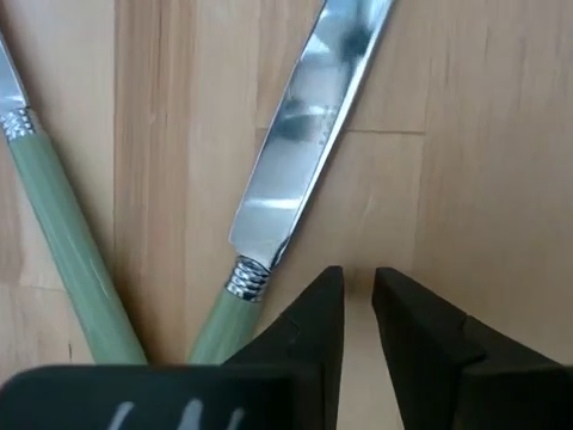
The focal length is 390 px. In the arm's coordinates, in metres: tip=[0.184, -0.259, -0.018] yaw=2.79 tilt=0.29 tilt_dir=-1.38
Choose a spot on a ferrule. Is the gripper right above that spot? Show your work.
Ferrule: pixel (250, 277)
Going straight down, the gripper lands at: (357, 286)
Gap right in the image ~ -0.024 m
Gap up in the image ~ 0.007 m
Image right, in the arm's axes = (cos(yaw), sin(yaw)) = (cos(2.79), sin(2.79)) = (-0.939, 0.344)
Image up, in the arm's axes = (-sin(yaw), cos(yaw)) = (-0.344, -0.939)
Move = gap right * image right + gap up * image up = -0.024 * (-0.939, 0.344) + 0.007 * (-0.344, -0.939) = (0.020, -0.015) m
New position = tip + move = (0.184, -0.259) + (0.020, -0.015) = (0.204, -0.274) m
Distance to move = sqrt(0.020**2 + (-0.015)**2) = 0.025 m
Lined up (within 0.02 m)? 0.025 >= 0.02, so no
